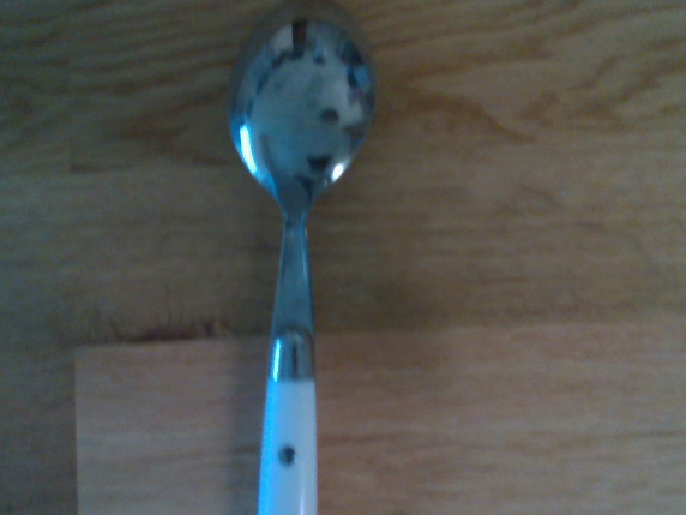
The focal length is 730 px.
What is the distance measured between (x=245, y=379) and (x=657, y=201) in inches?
5.05

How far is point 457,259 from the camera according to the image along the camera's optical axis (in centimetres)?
21.0

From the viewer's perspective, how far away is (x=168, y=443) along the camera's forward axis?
0.212 meters

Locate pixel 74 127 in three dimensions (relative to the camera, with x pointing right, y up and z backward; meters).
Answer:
(-0.080, 0.039, -0.218)

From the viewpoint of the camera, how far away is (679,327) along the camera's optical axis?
0.679ft

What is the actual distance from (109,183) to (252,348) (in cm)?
6.5

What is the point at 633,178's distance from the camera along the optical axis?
20.9cm

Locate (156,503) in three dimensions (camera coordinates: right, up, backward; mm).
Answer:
(-54, -71, -212)

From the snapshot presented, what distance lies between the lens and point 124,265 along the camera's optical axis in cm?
21.5

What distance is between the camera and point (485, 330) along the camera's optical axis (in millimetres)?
209

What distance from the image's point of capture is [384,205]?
0.696 feet

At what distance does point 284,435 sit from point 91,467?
66mm

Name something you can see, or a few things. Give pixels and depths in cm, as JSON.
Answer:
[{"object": "shiny metal bowl", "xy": [302, 101], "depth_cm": 19.4}, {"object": "white handle", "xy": [288, 463], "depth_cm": 18.4}]

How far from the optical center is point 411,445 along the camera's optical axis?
0.209 meters

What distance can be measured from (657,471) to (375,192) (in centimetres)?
11.0
